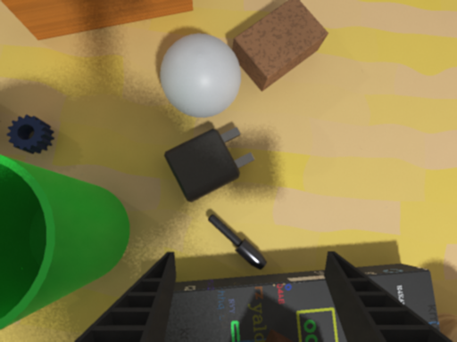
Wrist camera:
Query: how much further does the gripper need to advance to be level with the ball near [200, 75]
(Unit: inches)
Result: 3.4
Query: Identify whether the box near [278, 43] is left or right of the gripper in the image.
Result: right
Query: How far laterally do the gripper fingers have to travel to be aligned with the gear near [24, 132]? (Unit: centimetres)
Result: left by 16.0
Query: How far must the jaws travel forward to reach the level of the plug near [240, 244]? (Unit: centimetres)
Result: 7.0
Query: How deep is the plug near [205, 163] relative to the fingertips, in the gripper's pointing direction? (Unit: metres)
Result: 0.089
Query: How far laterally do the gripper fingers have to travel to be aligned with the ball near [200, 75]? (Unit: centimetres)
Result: left by 2.7
